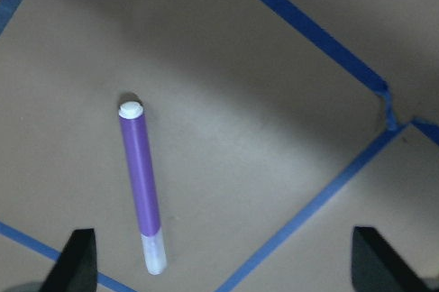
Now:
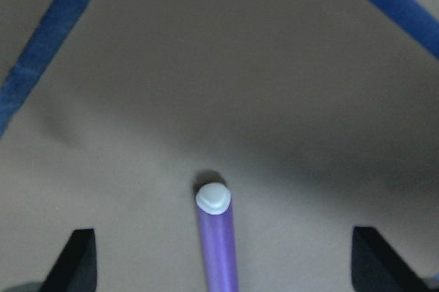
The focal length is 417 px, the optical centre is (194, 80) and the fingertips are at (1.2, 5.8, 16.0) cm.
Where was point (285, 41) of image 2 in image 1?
out of view
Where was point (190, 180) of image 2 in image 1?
[115, 100]
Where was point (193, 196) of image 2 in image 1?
[117, 110]
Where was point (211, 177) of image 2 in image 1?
[128, 98]
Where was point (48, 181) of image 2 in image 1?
[16, 96]
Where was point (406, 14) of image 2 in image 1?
out of view
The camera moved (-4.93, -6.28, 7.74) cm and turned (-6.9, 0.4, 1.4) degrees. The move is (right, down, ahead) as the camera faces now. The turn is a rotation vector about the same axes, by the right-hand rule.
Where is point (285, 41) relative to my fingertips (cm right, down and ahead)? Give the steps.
In image 1: out of view, so can't triangulate
Depth ≈ 15.3 cm
Right of the camera = (x - centre x) · depth / focal length = (285 - 194) · 15.3 / 417 = 3.3 cm
Down from the camera = (y - centre y) · depth / focal length = (41 - 80) · 15.3 / 417 = -1.4 cm
Offset = (right, down, depth) - fingertips = (3.3, -1.4, 15.3) - (1.2, 5.8, 16.0) = (2.1, -7.2, -0.7) cm
Would closing now pinch that exact spot? no
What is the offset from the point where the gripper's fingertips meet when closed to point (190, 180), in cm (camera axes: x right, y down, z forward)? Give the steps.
In image 1: (115, 100)
Lens distortion: small
With the camera's turn undone = (115, 100) rotated by (6.9, -0.4, -1.4) degrees = (112, 52)
Parallax in y = 52 - 180 = -128 px
Pixels from centre = 52 - 80 = -28 px
Depth = (focal length · move down - pixels from centre · move ahead) / parallax = (417 · (-6.28) - (-28) · 7.74) / (-128) = (-2618.76 - (-216.72)) / (-128) = -2402.04 / (-128) = 18.8 cm
Right of the camera = (x - centre x) · depth / focal length = (190 - 194) · 18.8 / 417 = -0.2 cm
Down from the camera = (y - centre y) · depth / focal length = (180 - 80) · 18.8 / 417 = 4.5 cm
Offset = (right, down, depth) - fingertips = (-0.2, 4.5, 18.8) - (1.2, 5.8, 16.0) = (-1.4, -1.3, 2.8) cm
Would closing now pinch that exact spot? no
